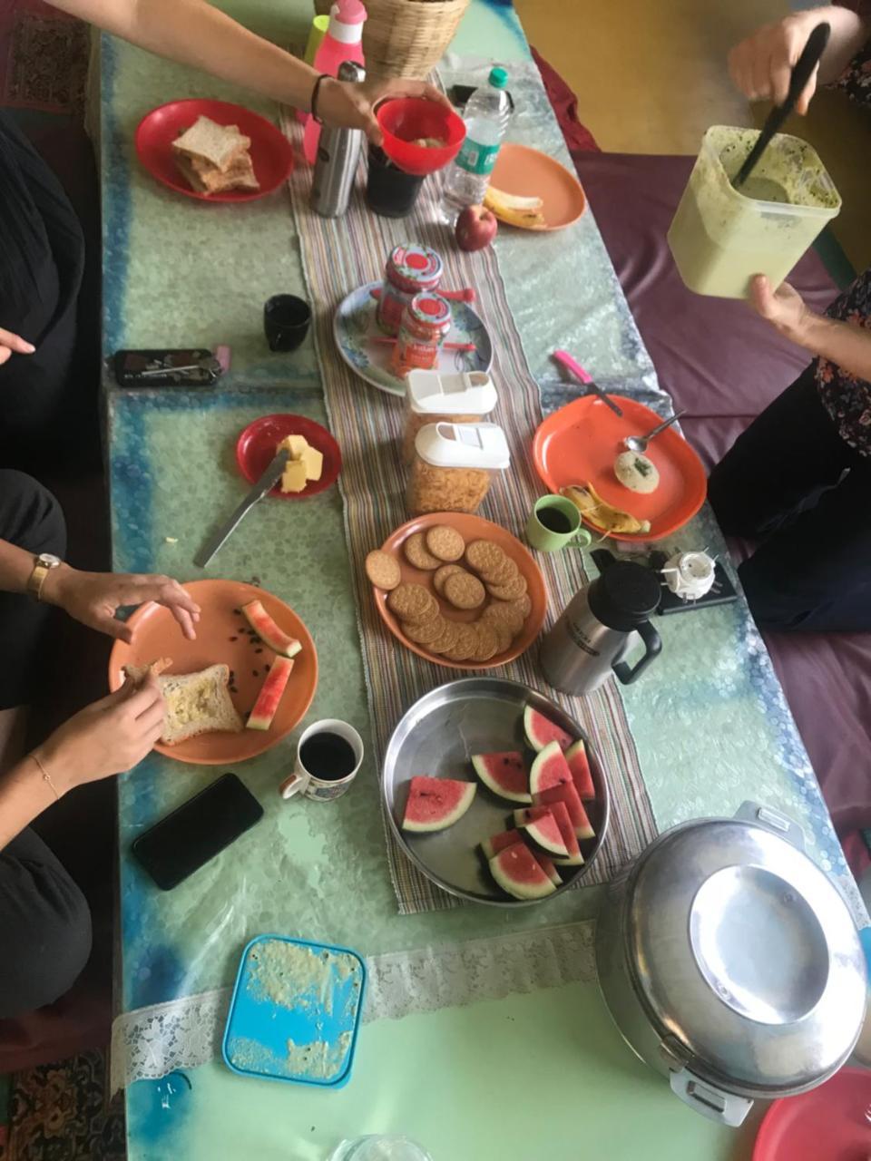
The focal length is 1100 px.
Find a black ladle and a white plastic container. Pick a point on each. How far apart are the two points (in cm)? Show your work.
Black ladle: at (790, 102), depth ≈ 124.5 cm
White plastic container: at (749, 212), depth ≈ 126.6 cm
Offset in the image plane ≈ 12.5 cm
Depth offset = 126.6 - 124.5 = 2.1 cm
Total distance = sqrt(offset in the image plane^2 + depth offset^2) = sqrt(12.5^2 + 2.1^2) = 12.7 cm
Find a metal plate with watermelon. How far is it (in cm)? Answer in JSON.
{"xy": [451, 756], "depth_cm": 123.2}
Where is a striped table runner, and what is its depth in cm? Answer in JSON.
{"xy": [384, 497], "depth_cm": 140.1}
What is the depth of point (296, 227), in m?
1.64
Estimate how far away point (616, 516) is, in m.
1.45
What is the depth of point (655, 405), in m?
1.62
